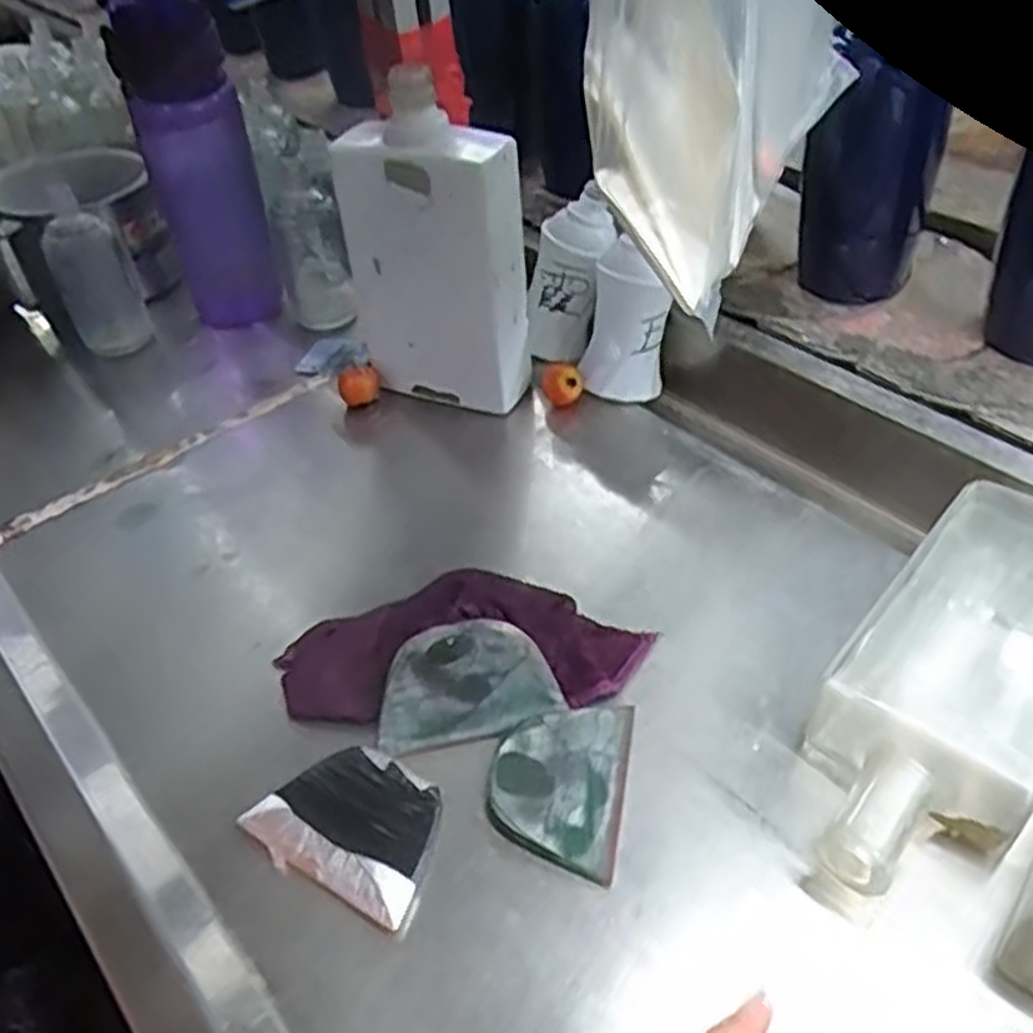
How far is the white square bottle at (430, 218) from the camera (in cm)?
57.2
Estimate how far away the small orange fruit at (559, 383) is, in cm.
61.4
